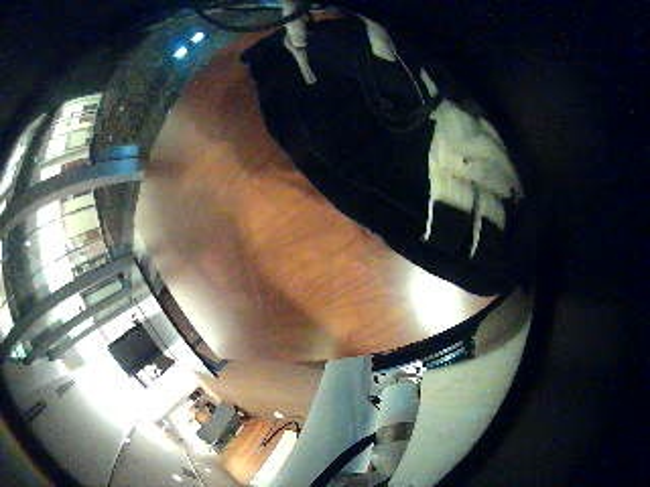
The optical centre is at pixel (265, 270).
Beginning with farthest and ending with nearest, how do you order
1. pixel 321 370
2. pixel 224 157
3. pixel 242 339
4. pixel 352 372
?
pixel 321 370
pixel 352 372
pixel 242 339
pixel 224 157

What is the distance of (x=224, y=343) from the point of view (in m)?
0.424

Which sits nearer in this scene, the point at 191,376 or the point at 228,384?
the point at 228,384

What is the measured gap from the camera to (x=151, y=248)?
1.439 ft

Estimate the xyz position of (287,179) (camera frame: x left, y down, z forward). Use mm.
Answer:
(-28, -110, 167)

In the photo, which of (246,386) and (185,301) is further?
(246,386)

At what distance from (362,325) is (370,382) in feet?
3.254

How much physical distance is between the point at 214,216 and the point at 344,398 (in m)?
1.126

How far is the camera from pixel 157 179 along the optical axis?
291 millimetres

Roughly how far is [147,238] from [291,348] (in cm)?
54.3

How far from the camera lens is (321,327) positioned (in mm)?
228

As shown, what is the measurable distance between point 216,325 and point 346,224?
39.0 centimetres

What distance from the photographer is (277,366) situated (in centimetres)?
168.7

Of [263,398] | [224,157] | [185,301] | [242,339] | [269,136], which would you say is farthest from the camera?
[263,398]

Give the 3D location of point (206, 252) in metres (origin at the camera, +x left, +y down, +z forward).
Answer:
(0.117, -0.035, 0.293)

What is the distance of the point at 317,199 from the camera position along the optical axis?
0.526 feet

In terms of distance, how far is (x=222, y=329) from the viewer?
1.277ft

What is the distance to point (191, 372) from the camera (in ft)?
16.207

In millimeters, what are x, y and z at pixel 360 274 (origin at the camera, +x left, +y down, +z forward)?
(-118, 6, 168)

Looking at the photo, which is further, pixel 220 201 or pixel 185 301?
pixel 185 301

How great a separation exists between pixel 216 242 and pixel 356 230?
0.731 ft

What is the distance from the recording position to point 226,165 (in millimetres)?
196

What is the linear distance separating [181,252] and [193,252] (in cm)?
5.3
